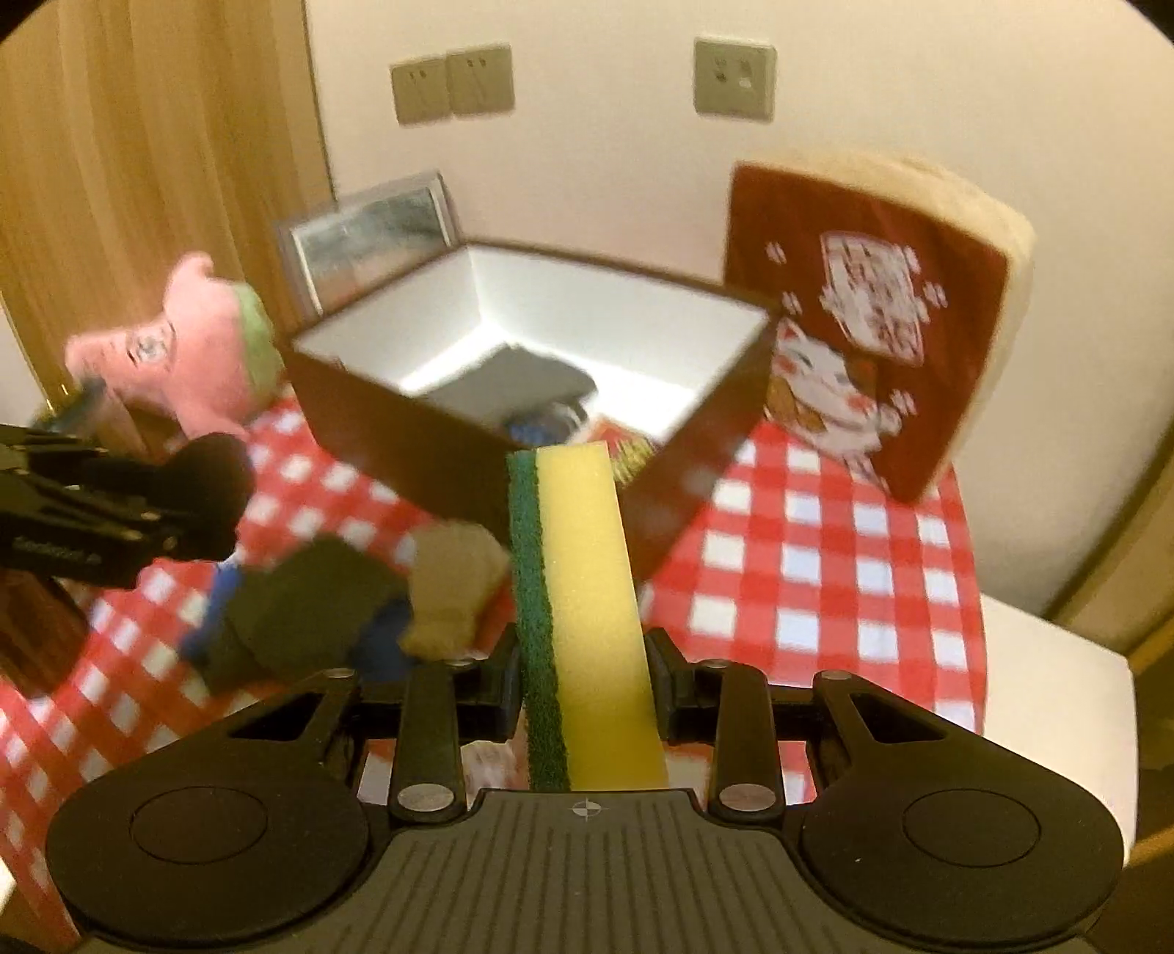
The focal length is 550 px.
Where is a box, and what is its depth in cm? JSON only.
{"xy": [674, 356], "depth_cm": 49.0}
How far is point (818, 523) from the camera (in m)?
0.39
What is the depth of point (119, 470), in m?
0.16
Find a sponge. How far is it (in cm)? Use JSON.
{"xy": [588, 690], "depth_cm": 12.0}
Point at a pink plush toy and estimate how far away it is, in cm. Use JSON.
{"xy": [205, 362], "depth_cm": 43.2}
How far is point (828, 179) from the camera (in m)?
0.31
